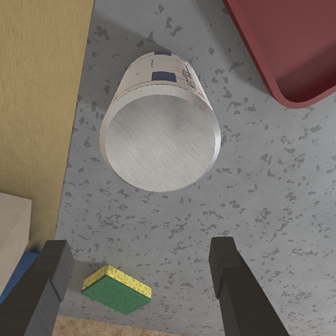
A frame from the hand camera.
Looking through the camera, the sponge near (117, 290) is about 0.385 meters away.
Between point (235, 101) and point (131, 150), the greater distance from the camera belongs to point (235, 101).
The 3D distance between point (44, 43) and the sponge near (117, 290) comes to 0.755 meters.
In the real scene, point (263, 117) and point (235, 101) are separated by 0.036 meters, point to point.
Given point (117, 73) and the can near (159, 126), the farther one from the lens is point (117, 73).
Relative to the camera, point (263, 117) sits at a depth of 0.262 meters.
